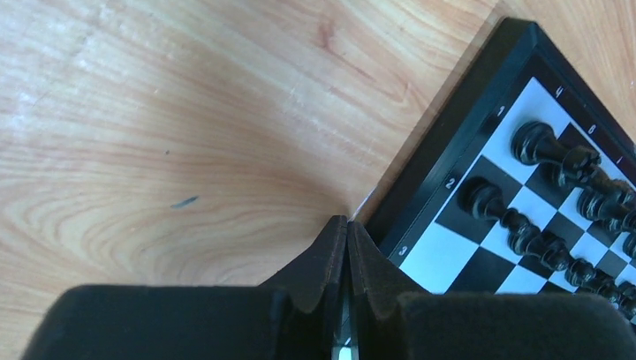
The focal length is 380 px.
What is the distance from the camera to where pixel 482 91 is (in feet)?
0.44

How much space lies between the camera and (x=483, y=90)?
0.443 feet

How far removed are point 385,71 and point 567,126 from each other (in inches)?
3.59

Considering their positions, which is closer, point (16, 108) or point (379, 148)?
point (16, 108)

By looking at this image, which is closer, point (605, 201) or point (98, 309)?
point (98, 309)

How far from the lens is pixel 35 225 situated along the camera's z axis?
11.4 centimetres

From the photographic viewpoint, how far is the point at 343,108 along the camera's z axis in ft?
0.42

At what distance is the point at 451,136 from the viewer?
14.0 centimetres

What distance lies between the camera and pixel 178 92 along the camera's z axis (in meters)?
0.11

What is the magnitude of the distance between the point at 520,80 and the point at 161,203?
5.28 inches

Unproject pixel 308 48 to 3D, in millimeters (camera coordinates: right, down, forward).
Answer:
(-3, -40, 117)

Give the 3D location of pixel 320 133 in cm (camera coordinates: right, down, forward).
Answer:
(0.1, -1.6, 13.1)

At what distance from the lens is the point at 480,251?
6.86 inches

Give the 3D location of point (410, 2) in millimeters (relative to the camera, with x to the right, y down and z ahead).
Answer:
(30, -57, 121)

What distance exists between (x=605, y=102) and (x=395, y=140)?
11.4 cm

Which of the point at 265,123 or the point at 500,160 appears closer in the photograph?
the point at 265,123

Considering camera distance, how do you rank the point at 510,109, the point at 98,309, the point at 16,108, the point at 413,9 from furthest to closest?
the point at 510,109, the point at 413,9, the point at 16,108, the point at 98,309

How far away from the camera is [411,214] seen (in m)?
0.15

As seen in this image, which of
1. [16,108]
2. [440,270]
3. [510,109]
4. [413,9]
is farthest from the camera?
[440,270]

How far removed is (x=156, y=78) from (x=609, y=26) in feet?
0.58

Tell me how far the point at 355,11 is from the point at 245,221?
78 millimetres

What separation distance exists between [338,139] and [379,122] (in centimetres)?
1.6

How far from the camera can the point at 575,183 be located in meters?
0.16
